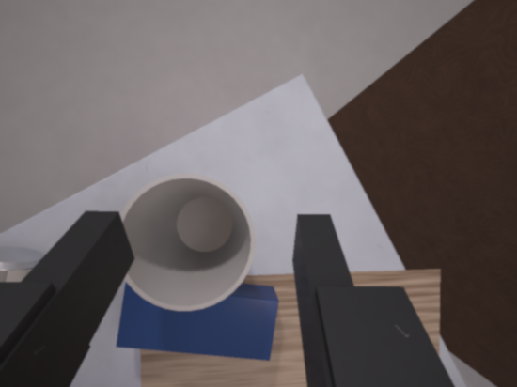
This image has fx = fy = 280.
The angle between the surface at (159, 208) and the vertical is 7 deg.
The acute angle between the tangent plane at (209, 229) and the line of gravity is 90 deg.
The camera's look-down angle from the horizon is 85 deg.
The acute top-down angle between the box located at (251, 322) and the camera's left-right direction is 9 deg.
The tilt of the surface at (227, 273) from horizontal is 83 deg.
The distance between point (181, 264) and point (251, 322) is 3.2 inches.
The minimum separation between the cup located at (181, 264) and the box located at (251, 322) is 0.8 inches.
